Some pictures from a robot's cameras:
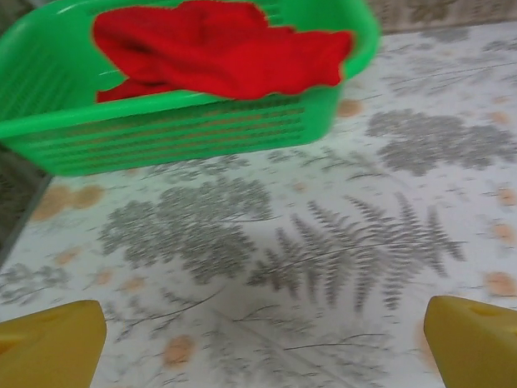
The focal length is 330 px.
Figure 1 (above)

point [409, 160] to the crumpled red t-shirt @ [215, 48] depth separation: 0.070m
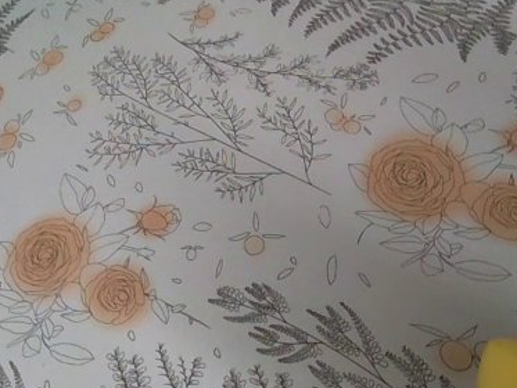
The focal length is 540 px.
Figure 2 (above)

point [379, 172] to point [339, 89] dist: 0.051m
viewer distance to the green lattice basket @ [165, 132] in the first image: 0.277m
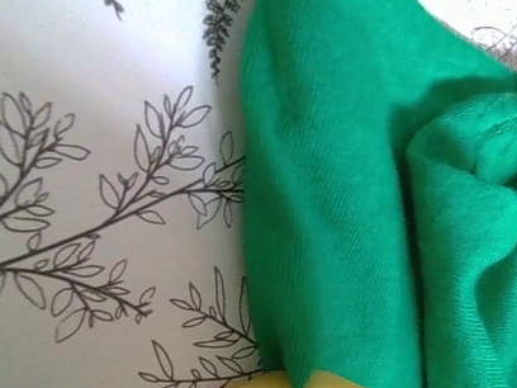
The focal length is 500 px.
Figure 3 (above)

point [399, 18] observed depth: 0.103m
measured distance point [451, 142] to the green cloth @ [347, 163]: 0.033m
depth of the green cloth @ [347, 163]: 0.089m
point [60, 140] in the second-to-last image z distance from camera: 0.280m
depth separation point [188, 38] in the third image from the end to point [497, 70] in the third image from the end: 0.103m
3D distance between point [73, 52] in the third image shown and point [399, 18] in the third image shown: 0.068m
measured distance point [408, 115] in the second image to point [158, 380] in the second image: 0.166m
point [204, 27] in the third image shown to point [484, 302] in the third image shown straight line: 0.090m
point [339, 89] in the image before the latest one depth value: 0.278m
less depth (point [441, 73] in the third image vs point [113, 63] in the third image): point [113, 63] in the third image
